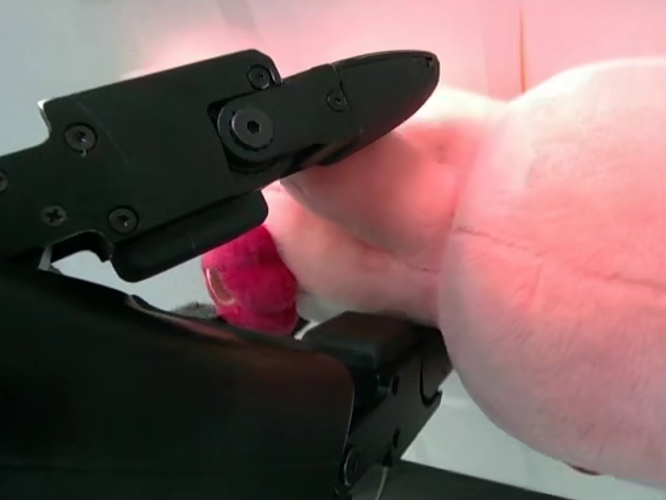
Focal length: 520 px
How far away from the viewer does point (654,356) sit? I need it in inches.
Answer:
3.4 inches.
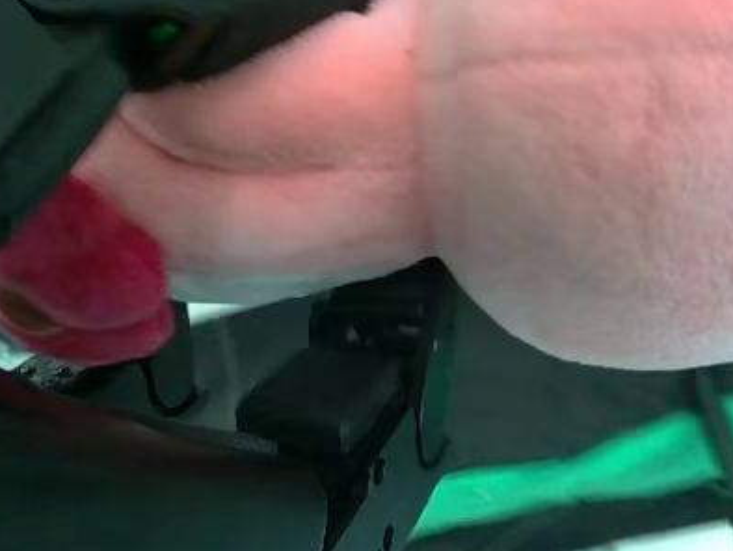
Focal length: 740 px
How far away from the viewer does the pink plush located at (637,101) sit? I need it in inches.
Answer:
3.7 inches.
